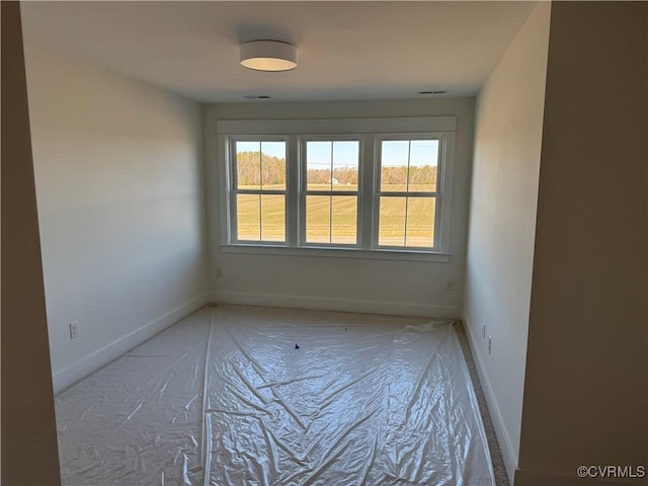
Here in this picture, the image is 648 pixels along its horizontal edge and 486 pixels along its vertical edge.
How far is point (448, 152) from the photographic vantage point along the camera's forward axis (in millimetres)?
4188

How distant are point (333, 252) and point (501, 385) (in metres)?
2.48

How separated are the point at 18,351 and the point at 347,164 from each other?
3941 mm

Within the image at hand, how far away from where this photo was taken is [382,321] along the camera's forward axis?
14.1ft

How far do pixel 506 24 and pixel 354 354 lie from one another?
259cm

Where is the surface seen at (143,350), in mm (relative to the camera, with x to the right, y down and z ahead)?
(-1570, 937, 3549)

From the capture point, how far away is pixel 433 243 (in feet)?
14.5

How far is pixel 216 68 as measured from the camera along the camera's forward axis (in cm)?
304

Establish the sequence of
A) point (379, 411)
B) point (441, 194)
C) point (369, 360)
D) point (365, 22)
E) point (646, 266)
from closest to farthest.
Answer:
1. point (646, 266)
2. point (365, 22)
3. point (379, 411)
4. point (369, 360)
5. point (441, 194)

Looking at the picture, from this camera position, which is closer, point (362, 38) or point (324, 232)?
point (362, 38)

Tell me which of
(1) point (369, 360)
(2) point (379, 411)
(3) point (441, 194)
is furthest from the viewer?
(3) point (441, 194)

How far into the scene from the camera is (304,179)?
460 cm

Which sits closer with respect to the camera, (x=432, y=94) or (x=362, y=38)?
(x=362, y=38)

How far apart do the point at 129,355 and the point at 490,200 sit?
3.15 meters

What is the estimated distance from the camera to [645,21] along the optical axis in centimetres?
163

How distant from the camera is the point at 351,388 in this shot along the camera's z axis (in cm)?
295

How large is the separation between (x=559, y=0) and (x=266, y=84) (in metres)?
2.43

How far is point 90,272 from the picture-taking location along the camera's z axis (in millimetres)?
3105

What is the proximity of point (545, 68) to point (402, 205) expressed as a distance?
107 inches

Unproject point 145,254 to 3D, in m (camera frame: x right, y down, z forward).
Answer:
(-1.64, 0.11, 3.75)

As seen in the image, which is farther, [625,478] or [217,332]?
[217,332]

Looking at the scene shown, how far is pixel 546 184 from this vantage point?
1.78 m

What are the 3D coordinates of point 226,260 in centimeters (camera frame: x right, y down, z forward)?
(-116, 21, 484)
